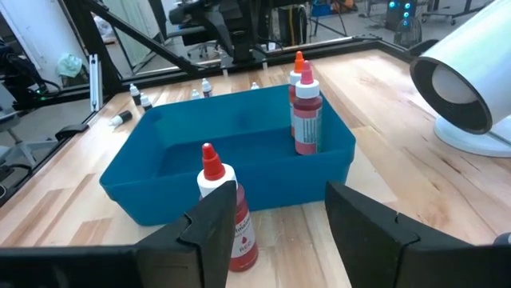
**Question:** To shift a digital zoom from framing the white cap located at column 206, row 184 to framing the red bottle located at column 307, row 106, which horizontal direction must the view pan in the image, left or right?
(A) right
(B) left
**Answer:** (A) right

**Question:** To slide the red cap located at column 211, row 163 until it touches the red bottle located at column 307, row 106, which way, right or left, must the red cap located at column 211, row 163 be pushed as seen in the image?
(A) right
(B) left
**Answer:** (A) right

